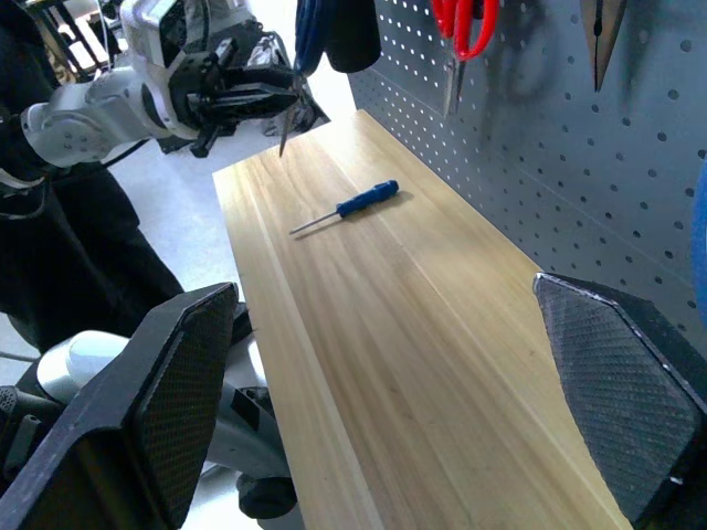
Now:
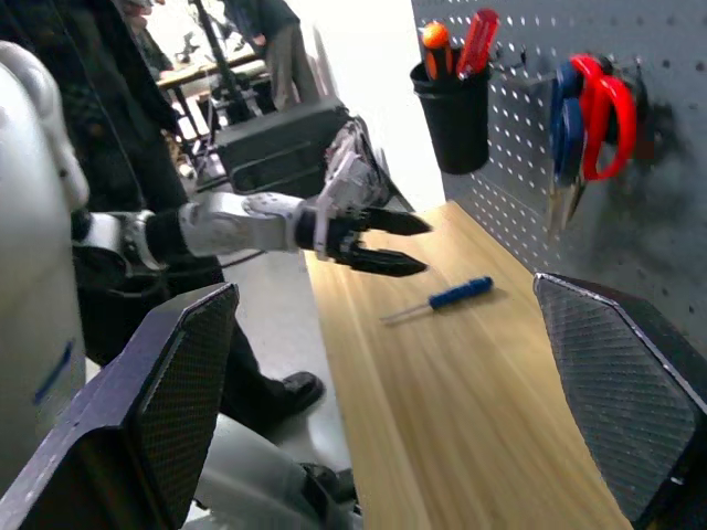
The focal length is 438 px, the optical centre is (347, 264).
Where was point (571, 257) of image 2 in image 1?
[465, 151]
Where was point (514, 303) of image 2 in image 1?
[419, 204]
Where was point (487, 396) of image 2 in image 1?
[391, 292]
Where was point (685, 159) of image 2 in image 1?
[547, 26]
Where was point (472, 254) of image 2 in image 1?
[379, 160]
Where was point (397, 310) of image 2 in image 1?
[306, 222]
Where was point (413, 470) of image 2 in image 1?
[322, 366]
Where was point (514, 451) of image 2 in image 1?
[413, 336]
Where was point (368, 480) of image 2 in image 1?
[279, 381]
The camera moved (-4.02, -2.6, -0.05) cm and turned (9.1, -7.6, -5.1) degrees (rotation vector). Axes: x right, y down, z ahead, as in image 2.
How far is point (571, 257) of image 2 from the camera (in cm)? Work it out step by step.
Match in image 1: (465, 151)
Lens distortion: small
With the camera's turn undone = (465, 151) rotated by (-9.1, 7.6, 5.1) degrees = (533, 233)
Disparity in x = 533 - 571 = -38 px
Pixels from centre = 533 - 347 = 186 px
Depth = (focal length * move right - pixels from centre * move ahead) / disparity = (438 * (-4.02) - 186 * (-0.05)) / (-38) = (-1760.76 - (-9.3)) / (-38) = -1751.46 / (-38) = 46.1 cm
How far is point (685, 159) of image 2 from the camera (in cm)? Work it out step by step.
Match in image 1: (547, 26)
Lens distortion: small
With the camera's turn undone = (547, 26) rotated by (-9.1, 7.6, 5.1) degrees = (623, 117)
Disparity in x = 623 - 685 = -62 px
Pixels from centre = 623 - 347 = 276 px
Depth = (focal length * move right - pixels from centre * move ahead) / disparity = (438 * (-4.02) - 276 * (-0.05)) / (-62) = (-1760.76 - (-13.8)) / (-62) = -1746.96 / (-62) = 28.2 cm
